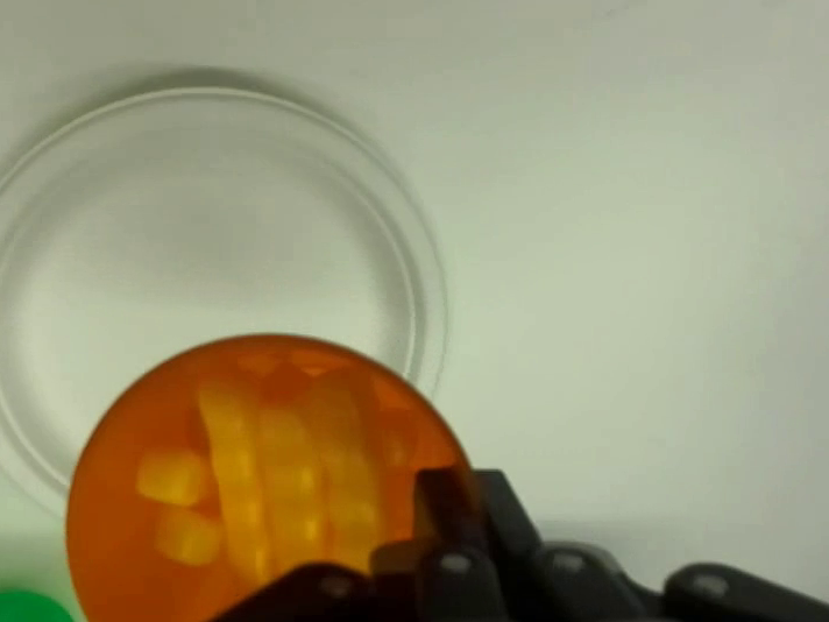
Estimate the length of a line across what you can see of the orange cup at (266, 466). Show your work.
Real size ≈ 8.0 cm
Edge pixels: (67, 546), (426, 402)
Apparent size = √((426 - 67)² + (546 - 402)²) = 387 px
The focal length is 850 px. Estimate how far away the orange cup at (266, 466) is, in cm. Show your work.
Depth = focal length · real size / apparent size = 850 · 8.0 / 387 = 17.6 cm
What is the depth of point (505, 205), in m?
0.32
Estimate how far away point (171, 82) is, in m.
0.28
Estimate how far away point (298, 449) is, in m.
0.17
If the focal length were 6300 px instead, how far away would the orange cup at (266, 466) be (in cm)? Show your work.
Depth = focal length · real size / apparent size = 6300 · 8.0 / 387 = 130.2 cm
